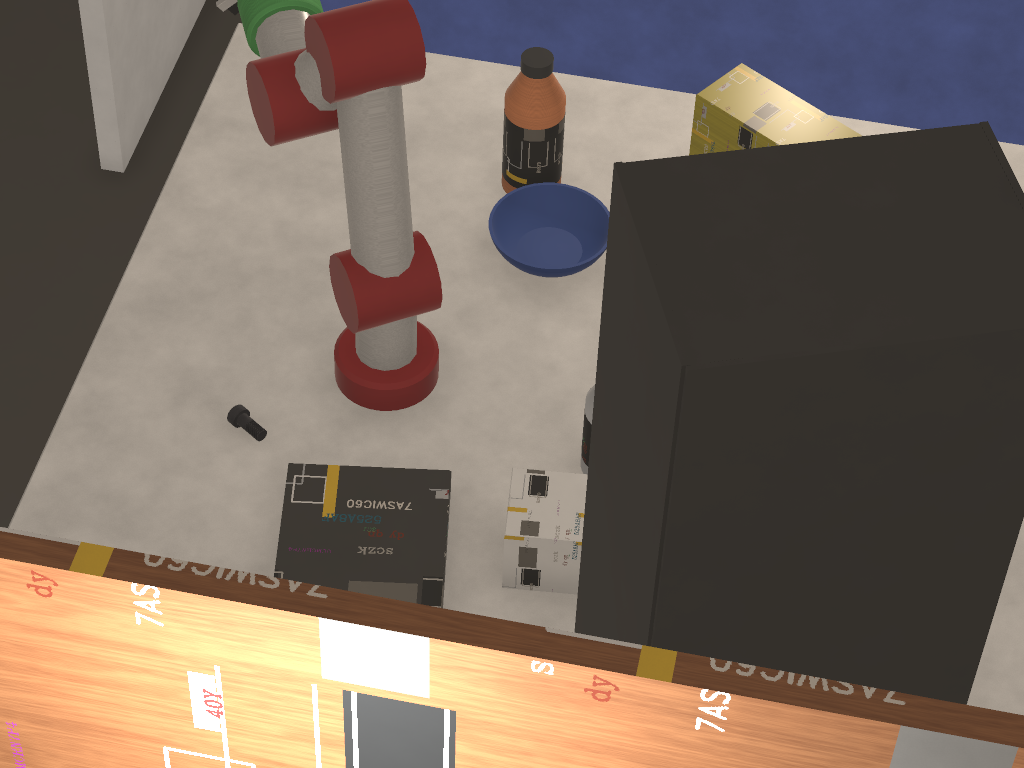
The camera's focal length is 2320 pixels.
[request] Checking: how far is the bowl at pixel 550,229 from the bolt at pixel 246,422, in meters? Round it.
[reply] approximately 0.4 meters
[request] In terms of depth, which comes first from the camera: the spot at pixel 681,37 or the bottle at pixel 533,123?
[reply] the bottle at pixel 533,123
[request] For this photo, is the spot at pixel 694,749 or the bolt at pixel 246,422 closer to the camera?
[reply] the spot at pixel 694,749
